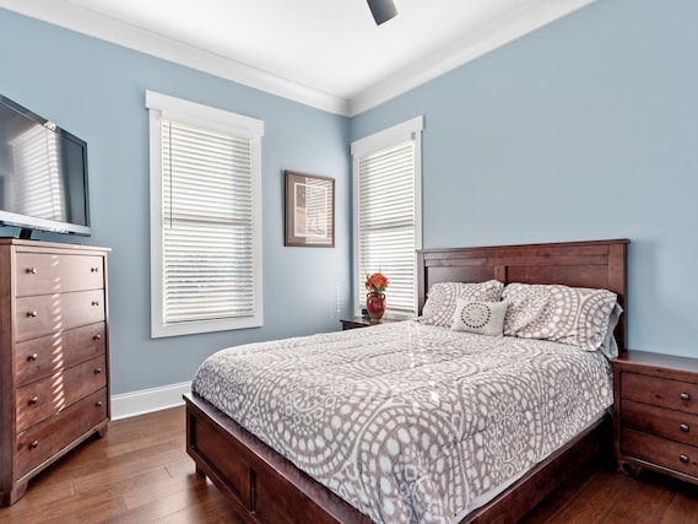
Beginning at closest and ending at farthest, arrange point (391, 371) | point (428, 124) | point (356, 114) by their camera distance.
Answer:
1. point (391, 371)
2. point (428, 124)
3. point (356, 114)

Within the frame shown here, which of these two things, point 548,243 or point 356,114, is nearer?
point 548,243

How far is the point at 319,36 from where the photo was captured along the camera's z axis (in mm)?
3148

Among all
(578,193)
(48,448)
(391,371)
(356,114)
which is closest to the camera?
(391,371)

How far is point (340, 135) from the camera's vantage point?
4.38 m

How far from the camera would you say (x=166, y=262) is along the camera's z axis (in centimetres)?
321

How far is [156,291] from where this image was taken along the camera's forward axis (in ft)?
10.2

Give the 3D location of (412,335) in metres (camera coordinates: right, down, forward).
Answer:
(0.41, 0.47, 2.53)

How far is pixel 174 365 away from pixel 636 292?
3.35m

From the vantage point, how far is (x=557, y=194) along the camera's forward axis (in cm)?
277

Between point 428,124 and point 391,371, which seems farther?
point 428,124

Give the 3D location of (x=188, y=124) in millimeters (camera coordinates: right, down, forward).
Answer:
(-1353, -1155, 3311)

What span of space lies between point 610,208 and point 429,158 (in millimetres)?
1553

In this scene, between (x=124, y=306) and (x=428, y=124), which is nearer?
(x=124, y=306)

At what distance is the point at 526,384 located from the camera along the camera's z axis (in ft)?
5.36

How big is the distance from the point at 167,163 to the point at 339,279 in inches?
79.5

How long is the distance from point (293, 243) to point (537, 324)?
234cm

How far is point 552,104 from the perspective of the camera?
2796mm

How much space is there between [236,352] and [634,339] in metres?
2.37

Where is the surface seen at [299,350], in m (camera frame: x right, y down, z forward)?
(-0.26, 0.46, 2.08)

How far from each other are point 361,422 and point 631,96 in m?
2.56

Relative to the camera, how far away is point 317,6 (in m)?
2.78

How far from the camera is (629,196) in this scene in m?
2.44
